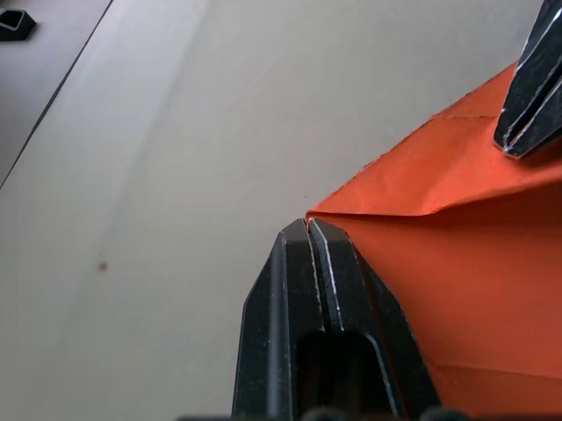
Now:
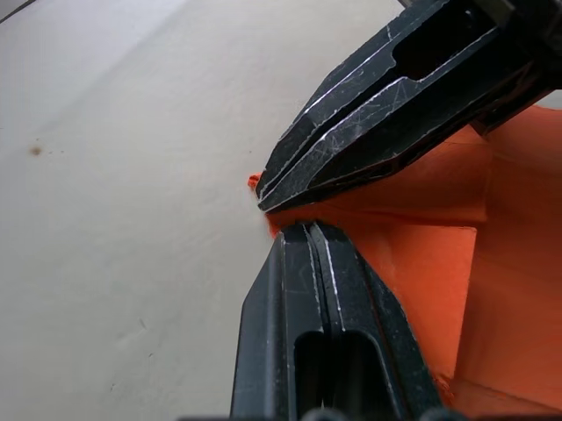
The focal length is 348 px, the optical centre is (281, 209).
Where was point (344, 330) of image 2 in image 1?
on the gripper
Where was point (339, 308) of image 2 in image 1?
on the gripper
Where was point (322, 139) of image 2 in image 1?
moved
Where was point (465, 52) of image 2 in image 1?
moved
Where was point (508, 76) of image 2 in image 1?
out of view
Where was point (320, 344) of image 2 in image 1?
on the gripper
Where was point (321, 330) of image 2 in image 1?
on the gripper
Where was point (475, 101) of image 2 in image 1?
moved
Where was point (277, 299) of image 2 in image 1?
on the gripper
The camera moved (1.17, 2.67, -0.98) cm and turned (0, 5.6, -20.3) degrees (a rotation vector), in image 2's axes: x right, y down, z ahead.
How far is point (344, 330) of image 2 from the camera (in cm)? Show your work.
Same point in image 1: it moves with the camera, so can't triangulate
Depth ≈ 5.7 cm
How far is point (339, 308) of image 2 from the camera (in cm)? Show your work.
Same point in image 1: it moves with the camera, so can't triangulate
Depth ≈ 6.0 cm
